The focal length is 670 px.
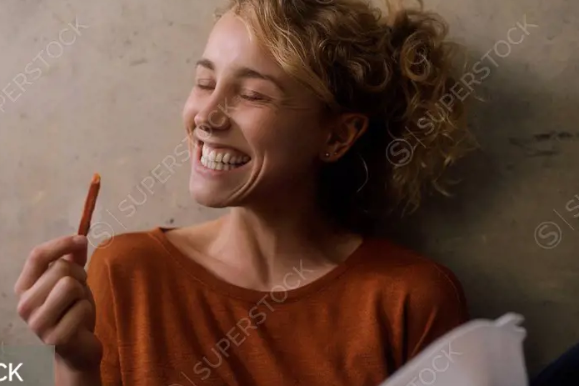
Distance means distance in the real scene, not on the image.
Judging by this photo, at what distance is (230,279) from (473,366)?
1.69 ft

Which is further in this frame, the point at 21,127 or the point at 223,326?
the point at 21,127

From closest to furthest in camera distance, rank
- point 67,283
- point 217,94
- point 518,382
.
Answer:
point 518,382
point 67,283
point 217,94

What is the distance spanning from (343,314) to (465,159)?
1.13ft

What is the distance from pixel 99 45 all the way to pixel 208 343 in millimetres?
589

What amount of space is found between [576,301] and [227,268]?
56 centimetres

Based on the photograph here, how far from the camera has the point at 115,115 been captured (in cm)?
120

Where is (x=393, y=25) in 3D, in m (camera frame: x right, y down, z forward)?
(0.16, -0.26, 1.08)

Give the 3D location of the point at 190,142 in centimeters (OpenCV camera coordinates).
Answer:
(-15, -8, 101)

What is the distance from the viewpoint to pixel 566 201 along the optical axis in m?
1.11

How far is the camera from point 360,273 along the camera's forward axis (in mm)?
1025

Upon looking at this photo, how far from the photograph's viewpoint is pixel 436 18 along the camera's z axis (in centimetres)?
111

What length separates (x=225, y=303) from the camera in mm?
985

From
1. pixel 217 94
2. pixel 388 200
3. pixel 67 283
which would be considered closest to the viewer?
pixel 67 283

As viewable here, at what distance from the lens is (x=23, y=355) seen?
1.19 meters

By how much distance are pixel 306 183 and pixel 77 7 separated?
0.55 metres

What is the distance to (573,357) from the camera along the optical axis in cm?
81

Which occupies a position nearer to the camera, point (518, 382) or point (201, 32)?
point (518, 382)

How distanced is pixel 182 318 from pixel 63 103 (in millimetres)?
491

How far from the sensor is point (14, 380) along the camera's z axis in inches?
46.7

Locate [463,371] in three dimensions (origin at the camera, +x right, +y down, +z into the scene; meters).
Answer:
(0.14, 0.14, 0.56)

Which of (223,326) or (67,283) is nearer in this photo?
(67,283)

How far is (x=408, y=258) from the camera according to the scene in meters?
1.04
